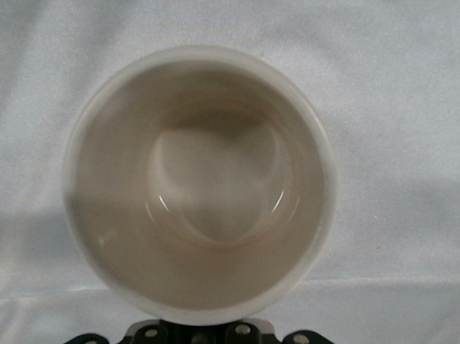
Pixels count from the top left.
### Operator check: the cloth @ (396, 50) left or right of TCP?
Right, as far as I can tell.

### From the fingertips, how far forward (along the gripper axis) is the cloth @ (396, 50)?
Around 6.1 centimetres to go.

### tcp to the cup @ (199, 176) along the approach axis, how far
3.7 centimetres or so.

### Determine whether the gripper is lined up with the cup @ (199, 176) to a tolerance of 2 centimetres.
No.

